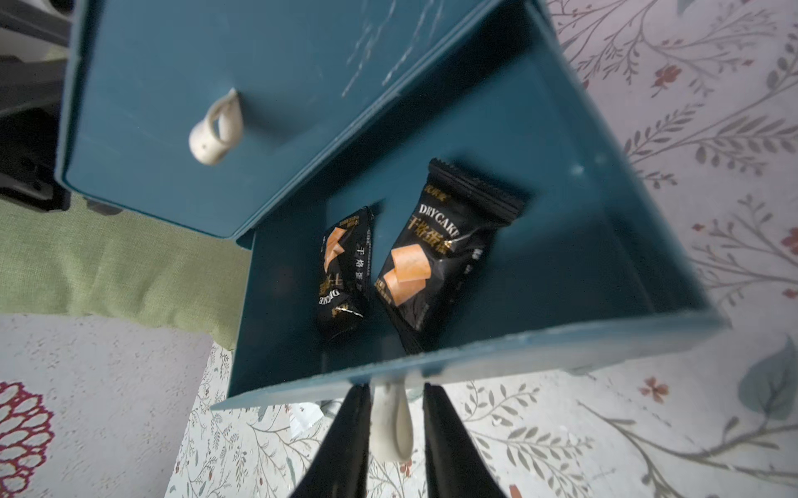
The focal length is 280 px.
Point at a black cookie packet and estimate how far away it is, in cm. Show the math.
Pixel: (461, 211)
Edges: (399, 334), (480, 178)
Size in pixels = √((480 − 399)² + (334 − 178)²) = 176 px
True size ≈ 7.9 cm
Distance = focal length × true size ÷ size in pixels = 280 × 7.9 ÷ 176 = 12.6 cm
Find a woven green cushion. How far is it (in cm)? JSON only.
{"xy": [129, 267], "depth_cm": 39.5}
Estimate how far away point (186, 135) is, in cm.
10.6
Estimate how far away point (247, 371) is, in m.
0.156
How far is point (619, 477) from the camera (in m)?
0.137
